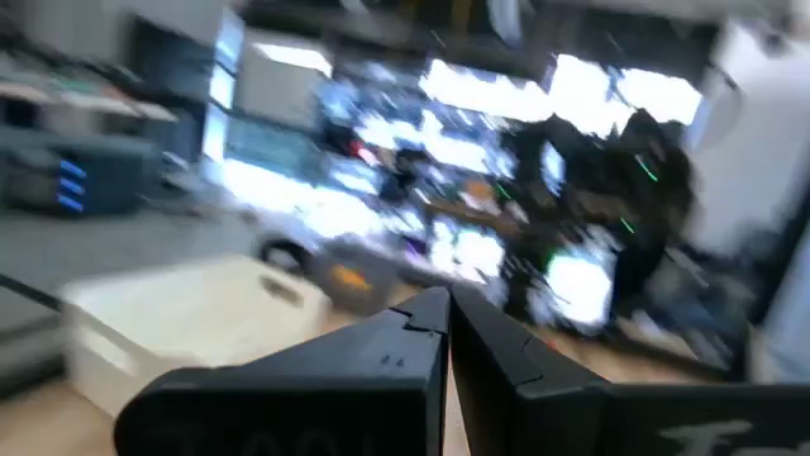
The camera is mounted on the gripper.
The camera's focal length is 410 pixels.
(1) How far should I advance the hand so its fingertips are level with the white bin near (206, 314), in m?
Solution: About 0.304 m along the axis.
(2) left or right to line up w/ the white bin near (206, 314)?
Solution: Pretty sure it's left.
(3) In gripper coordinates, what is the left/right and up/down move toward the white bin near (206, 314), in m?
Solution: You'd move 0.240 m left and 0.191 m down.
